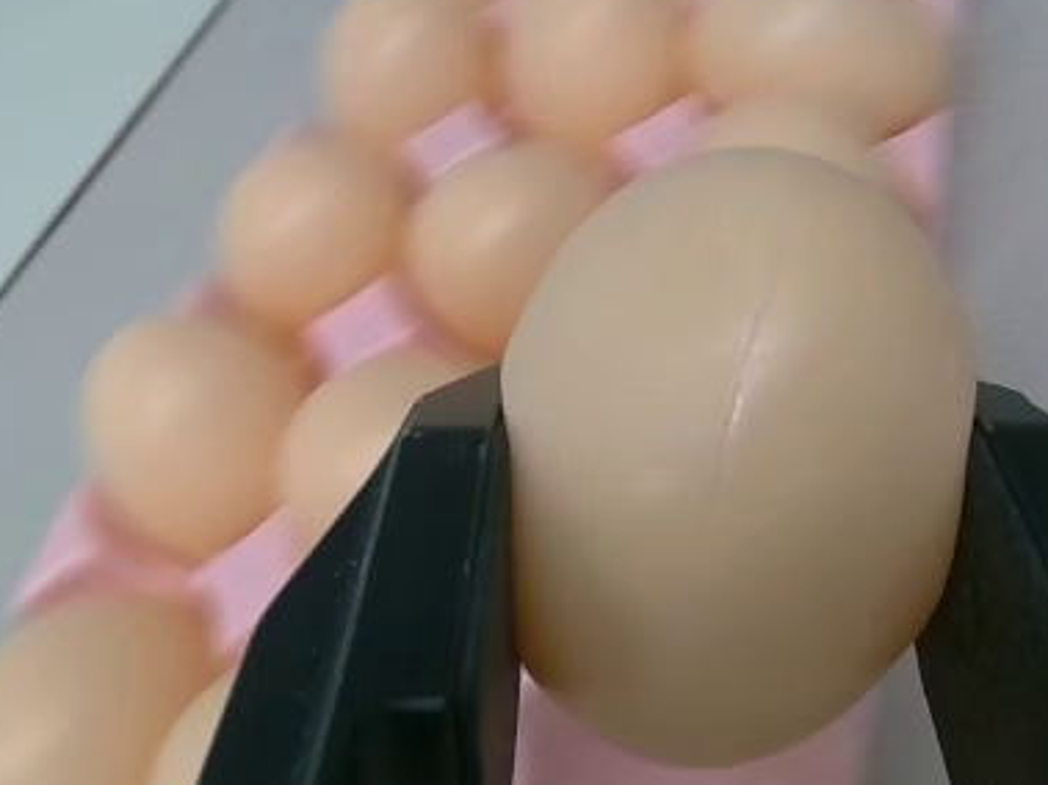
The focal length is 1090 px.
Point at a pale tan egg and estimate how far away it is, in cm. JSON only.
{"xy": [739, 371], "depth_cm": 7.6}
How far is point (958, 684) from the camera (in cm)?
7.9
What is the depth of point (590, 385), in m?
0.080
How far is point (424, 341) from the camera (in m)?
0.180
